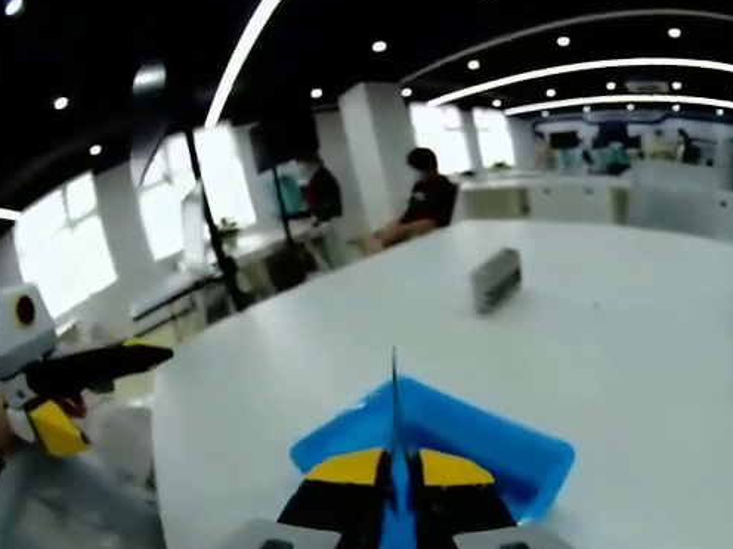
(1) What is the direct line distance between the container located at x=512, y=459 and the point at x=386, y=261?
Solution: 2.3 ft
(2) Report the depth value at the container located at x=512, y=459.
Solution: 0.6 ft
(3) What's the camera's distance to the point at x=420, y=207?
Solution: 7.0 ft
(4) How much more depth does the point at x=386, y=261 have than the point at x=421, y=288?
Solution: 0.9 ft
